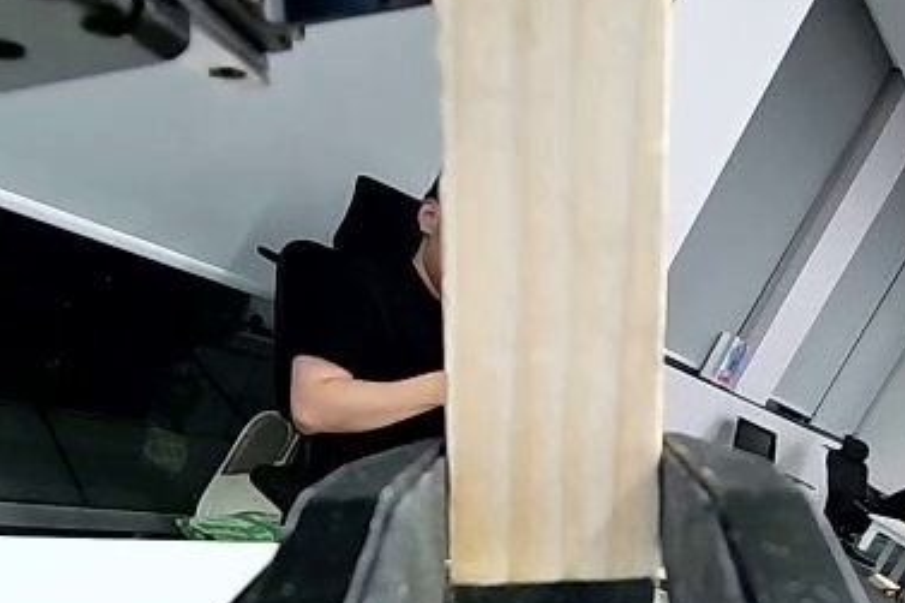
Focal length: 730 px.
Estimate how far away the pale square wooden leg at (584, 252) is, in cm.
9.7
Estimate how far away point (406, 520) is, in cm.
8.1
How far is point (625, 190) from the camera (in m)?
0.094
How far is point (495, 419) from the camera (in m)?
0.098
